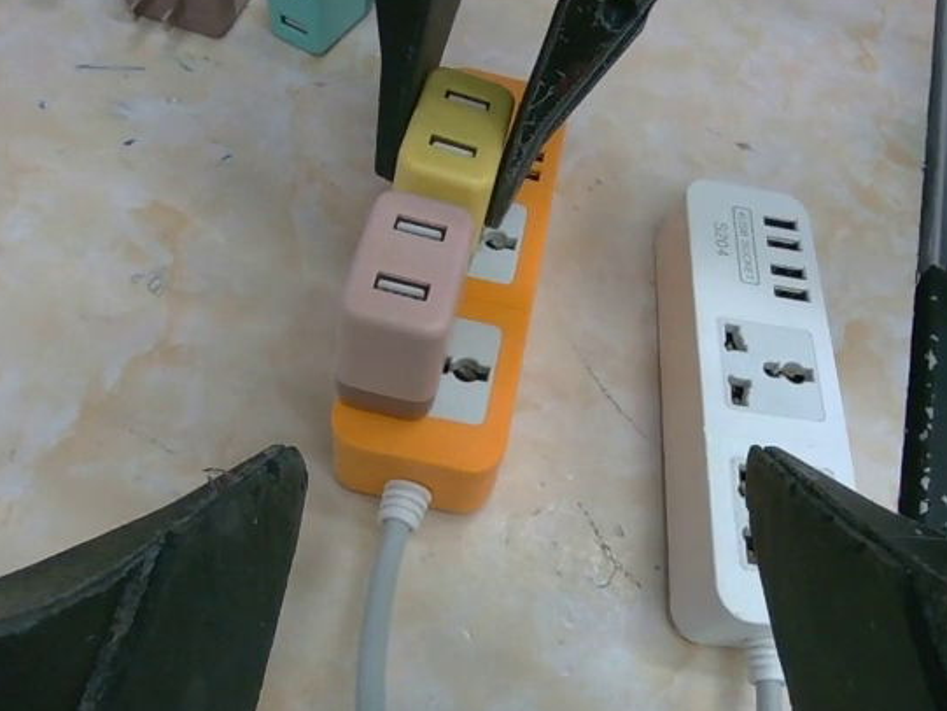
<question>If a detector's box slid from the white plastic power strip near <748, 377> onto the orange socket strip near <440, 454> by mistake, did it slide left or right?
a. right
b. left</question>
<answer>b</answer>
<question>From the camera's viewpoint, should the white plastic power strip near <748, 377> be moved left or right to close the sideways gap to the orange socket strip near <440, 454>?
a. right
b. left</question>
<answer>b</answer>
